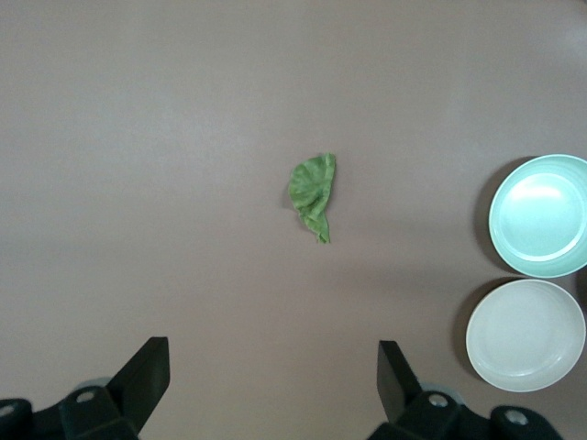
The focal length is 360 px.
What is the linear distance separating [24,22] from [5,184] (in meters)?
0.260

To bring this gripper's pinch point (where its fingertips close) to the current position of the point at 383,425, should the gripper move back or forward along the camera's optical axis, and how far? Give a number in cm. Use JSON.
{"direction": "back", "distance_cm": 7.5}

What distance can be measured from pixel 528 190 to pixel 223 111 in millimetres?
513

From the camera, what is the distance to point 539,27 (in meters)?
0.552

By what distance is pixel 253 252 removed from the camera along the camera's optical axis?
600 millimetres

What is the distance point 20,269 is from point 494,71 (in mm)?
854

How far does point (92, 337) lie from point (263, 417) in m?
0.336

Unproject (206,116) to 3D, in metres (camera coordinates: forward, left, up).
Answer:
(0.572, 0.145, 0.173)

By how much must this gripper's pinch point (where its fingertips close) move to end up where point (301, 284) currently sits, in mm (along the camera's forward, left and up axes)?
(442, -19, -41)

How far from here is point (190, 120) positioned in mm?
573

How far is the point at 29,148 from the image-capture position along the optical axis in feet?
1.905

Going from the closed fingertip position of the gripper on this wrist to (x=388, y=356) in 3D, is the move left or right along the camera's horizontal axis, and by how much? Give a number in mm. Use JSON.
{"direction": "right", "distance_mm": 45}

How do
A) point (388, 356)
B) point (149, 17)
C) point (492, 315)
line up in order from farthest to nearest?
point (492, 315)
point (149, 17)
point (388, 356)

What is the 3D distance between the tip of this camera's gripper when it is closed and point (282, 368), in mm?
499

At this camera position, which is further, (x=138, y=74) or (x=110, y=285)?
(x=110, y=285)

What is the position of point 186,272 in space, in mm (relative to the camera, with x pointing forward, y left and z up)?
(605, 187, -83)

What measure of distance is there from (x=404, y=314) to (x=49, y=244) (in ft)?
2.031

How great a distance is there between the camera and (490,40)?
1.820 feet

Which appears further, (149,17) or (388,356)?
(149,17)

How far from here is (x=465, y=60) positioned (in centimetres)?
55.9

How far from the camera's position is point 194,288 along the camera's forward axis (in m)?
0.608

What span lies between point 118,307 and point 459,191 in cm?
61.1

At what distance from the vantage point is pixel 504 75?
561mm

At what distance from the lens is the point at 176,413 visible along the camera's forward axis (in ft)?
2.091

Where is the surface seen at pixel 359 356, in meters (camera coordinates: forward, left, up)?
(0.621, -0.111, -0.232)

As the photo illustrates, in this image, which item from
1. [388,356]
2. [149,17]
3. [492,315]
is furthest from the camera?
[492,315]
